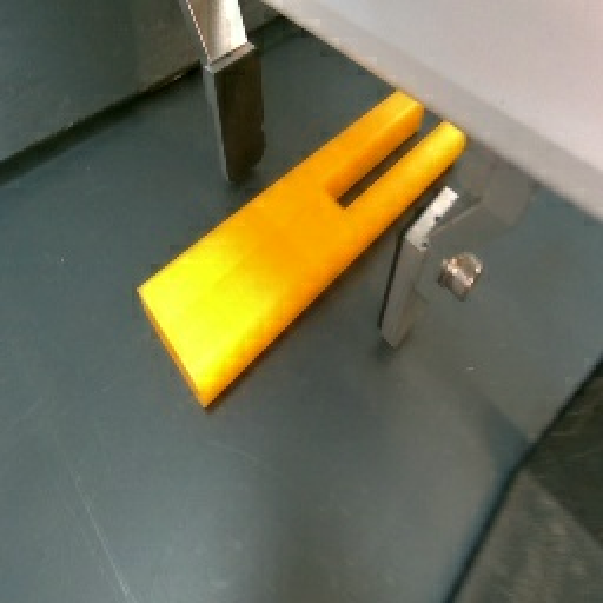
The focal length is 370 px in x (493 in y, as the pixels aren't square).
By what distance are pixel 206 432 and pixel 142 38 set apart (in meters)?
0.16

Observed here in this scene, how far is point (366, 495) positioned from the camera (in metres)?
0.11

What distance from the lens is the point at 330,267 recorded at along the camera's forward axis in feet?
0.45

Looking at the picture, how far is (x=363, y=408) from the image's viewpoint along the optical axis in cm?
12.5

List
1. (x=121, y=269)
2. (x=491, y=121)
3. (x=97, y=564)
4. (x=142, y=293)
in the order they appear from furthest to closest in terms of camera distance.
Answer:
(x=121, y=269), (x=142, y=293), (x=97, y=564), (x=491, y=121)

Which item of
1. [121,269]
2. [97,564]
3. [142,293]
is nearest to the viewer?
[97,564]

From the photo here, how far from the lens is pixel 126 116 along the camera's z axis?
0.19 metres

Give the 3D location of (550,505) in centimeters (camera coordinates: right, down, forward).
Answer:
(7.4, 4.5, 10.6)

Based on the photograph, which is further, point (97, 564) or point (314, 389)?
point (314, 389)

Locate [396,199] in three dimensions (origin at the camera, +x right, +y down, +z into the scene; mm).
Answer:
(43, -32, 153)

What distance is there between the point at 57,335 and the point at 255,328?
0.245 feet

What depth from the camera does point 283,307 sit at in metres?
0.13

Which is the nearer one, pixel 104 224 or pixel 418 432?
pixel 418 432

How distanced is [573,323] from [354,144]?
10.4 centimetres

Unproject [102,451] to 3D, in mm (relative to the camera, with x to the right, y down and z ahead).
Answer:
(-61, 36, 116)

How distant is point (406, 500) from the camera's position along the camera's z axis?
11.2cm

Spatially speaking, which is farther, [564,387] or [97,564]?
[564,387]

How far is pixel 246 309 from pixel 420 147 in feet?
0.33

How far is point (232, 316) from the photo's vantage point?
0.12m

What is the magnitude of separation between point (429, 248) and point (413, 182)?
0.06m

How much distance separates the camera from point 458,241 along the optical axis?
105 millimetres

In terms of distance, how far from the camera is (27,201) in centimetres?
16.2
